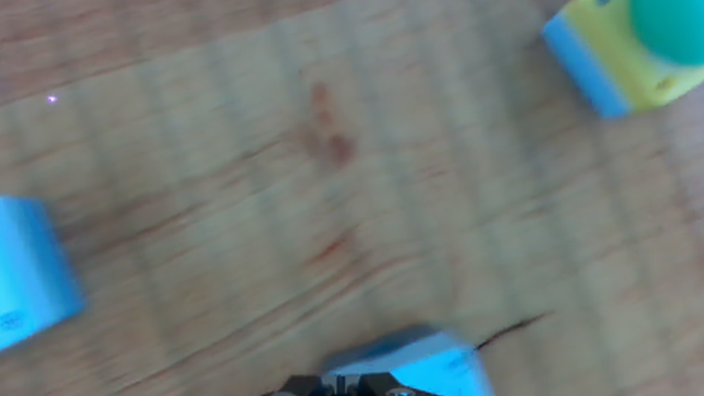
Input: Say the depth of the spot at pixel [88, 134].
A) 0.39 m B) 0.61 m
Output: A
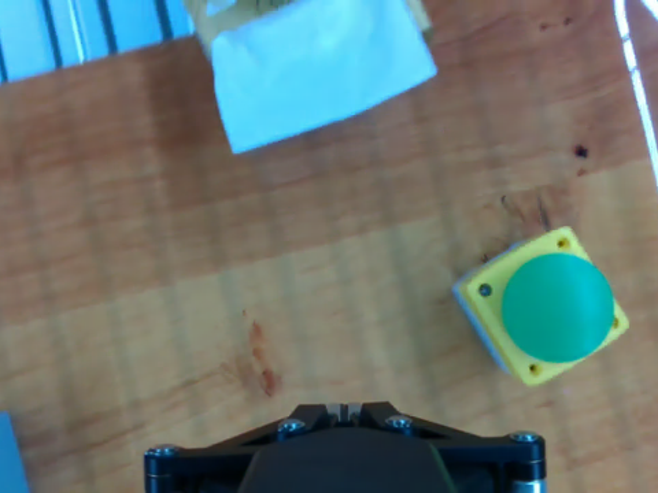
Input: Say the depth of the spot at pixel [644, 54].
A) 0.46 m B) 0.70 m
Output: A
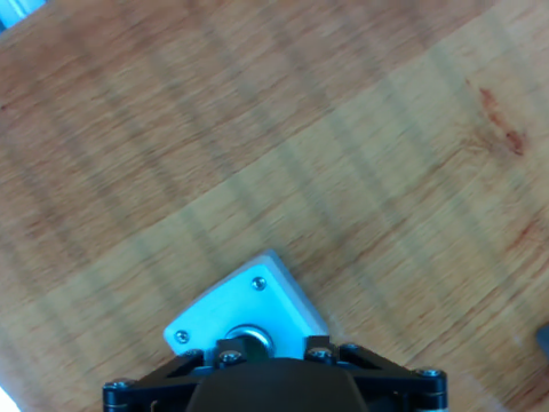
Input: Say the depth of the spot at pixel [10, 205].
A) 0.63 m B) 0.21 m C) 0.37 m D) 1.08 m
Output: C
